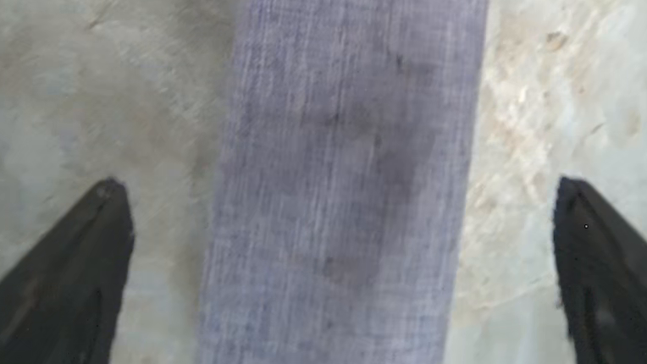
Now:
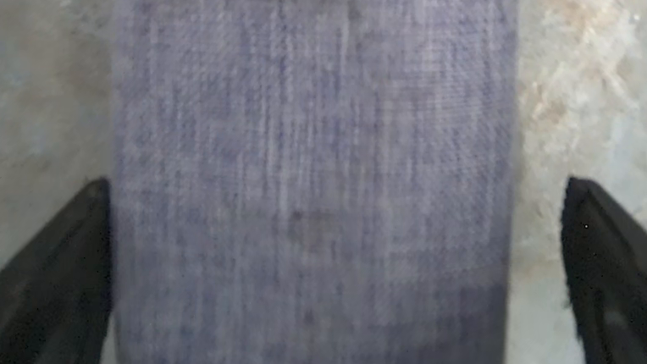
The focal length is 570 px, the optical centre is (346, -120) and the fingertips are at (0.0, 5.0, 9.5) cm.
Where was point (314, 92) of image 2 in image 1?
[348, 186]
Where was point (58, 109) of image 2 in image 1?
[148, 165]
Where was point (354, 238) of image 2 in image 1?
[362, 278]
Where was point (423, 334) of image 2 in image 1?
[396, 342]
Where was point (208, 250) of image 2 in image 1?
[270, 277]
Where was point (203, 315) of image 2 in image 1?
[262, 318]
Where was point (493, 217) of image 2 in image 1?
[444, 274]
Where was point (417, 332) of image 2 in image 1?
[393, 340]
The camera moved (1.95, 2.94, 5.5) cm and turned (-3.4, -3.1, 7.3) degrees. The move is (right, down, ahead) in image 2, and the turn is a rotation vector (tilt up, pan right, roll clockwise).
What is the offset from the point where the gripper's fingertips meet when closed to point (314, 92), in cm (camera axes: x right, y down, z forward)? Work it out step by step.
Same point in image 1: (348, 186)
Lens distortion: small
Without the rotation = (348, 186) rotated by (3.4, 3.1, -7.3) degrees = (414, 140)
Shift in x = 414 - 314 = 100 px
Pixels from centre = 414 - 346 = 68 px
Depth = (focal length * move right - pixels from centre * move ahead) / shift = (570 * 1.95 - 68 * 5.5) / 100 = (1111.5 - 374) / 100 = 737.5 / 100 = 7.4 cm
Right of the camera = (x - centre x) * depth / focal length = (314 - 346) * 7.4 / 570 = -0.4 cm
Down from the camera = (y - centre y) * depth / focal length = (92 - (-120)) * 7.4 / 570 = 2.8 cm
From the fingertips = (right, down, depth) - fingertips = (-0.4, 2.8, 7.4) - (0.0, 5.0, 9.5) = (-0.4, -2.2, -2.1) cm
Would the fingertips close on that exact spot? no
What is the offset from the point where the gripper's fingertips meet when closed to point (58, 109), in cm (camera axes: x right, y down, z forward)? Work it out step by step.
Same point in image 1: (148, 165)
Lens distortion: small
Without the rotation = (148, 165) rotated by (3.4, 3.1, -7.3) degrees = (221, 140)
Shift in x = 221 - 58 = 163 px
Pixels from centre = 221 - 346 = -125 px
Depth = (focal length * move right - pixels from centre * move ahead) / shift = (570 * 1.95 - (-125) * 5.5) / 163 = (1111.5 - (-687.5)) / 163 = 1799 / 163 = 11.0 cm
Right of the camera ~ -5.5 cm
Down from the camera ~ 4.1 cm
From the fingertips = (right, down, depth) - fingertips = (-5.5, 4.1, 11.0) - (0.0, 5.0, 9.5) = (-5.5, -0.9, 1.5) cm
Would the fingertips close on that exact spot? no
